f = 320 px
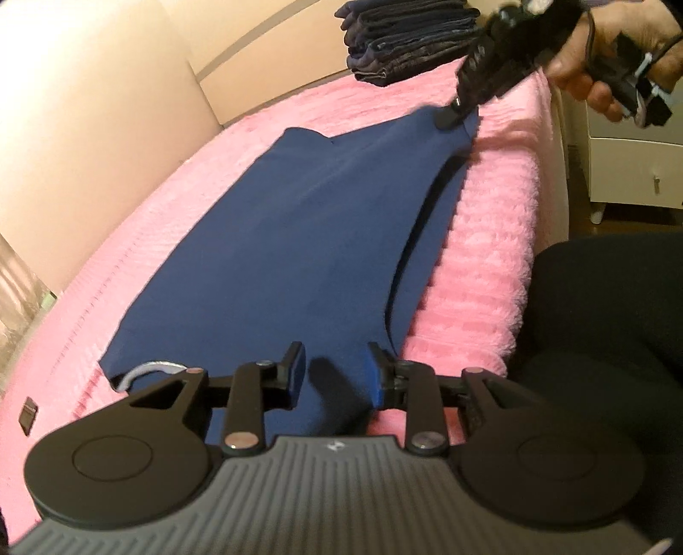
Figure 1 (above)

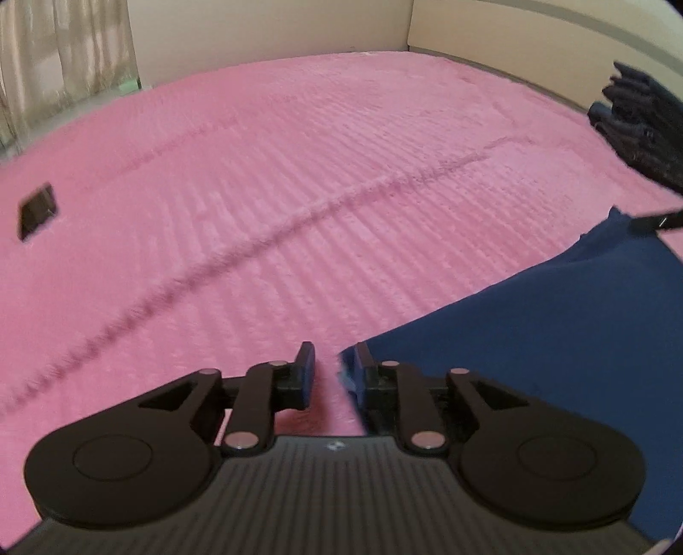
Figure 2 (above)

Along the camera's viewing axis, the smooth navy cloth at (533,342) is 16.3 centimeters out.
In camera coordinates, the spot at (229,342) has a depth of 19.8 centimeters.
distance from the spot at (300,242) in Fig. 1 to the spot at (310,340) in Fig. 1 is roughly 11.5 centimeters
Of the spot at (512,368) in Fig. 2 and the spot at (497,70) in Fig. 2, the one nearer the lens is the spot at (512,368) in Fig. 2.
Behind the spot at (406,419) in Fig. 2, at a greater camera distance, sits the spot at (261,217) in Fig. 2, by 21.0 centimeters.
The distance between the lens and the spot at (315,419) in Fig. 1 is 15.5 centimeters.
